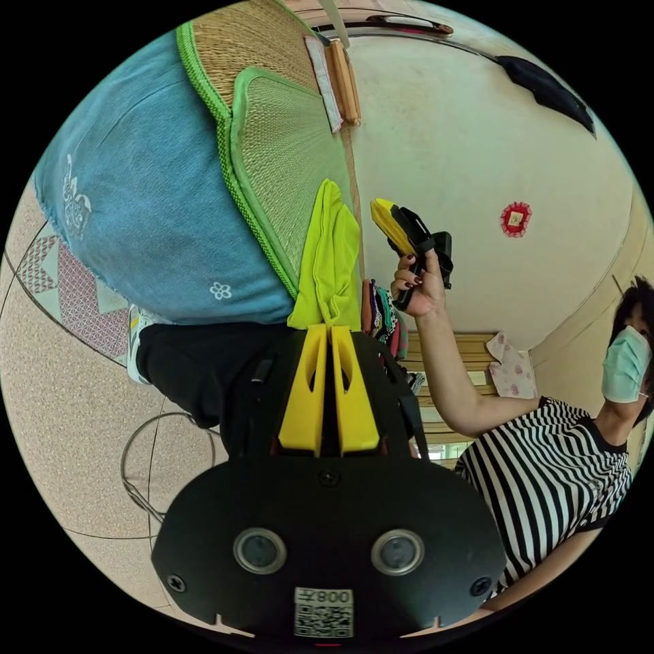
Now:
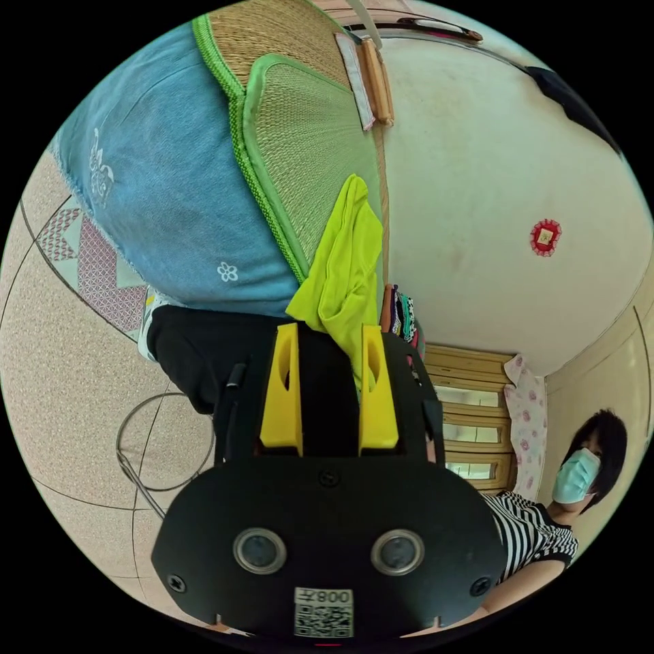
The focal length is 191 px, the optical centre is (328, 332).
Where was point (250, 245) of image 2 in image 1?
[242, 264]
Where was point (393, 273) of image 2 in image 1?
[368, 268]
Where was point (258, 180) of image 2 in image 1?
[247, 203]
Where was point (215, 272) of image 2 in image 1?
[208, 292]
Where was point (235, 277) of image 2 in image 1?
[228, 295]
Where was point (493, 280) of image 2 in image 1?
[467, 264]
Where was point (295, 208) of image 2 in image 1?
[281, 225]
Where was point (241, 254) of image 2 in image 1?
[234, 273]
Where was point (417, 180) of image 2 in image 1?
[386, 176]
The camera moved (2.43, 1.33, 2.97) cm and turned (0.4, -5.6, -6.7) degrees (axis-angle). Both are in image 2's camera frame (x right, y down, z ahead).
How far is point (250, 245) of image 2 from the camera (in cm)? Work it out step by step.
In image 1: (242, 264)
Lens distortion: too large to triangulate
Depth ≈ 27.1 cm
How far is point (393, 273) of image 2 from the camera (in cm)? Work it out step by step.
In image 1: (368, 268)
Lens distortion: small
With the camera's turn undone = (368, 268) rotated by (-0.4, 5.6, 6.7) degrees = (395, 274)
Disparity in x = 395 - 393 = 2 px, too small to triangulate
Depth ≈ 259.1 cm
